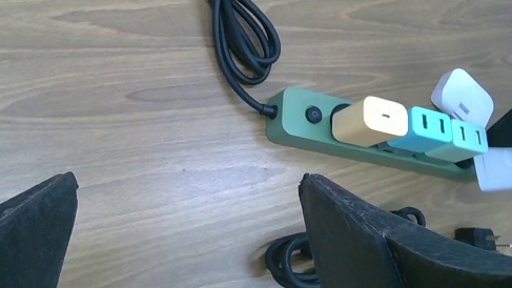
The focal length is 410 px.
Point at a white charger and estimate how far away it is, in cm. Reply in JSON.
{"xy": [457, 96], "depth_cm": 44.0}
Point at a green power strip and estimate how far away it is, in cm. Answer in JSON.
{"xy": [289, 129], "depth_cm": 34.7}
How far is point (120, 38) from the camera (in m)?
0.348
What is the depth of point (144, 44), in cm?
35.4
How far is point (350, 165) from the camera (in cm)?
39.3
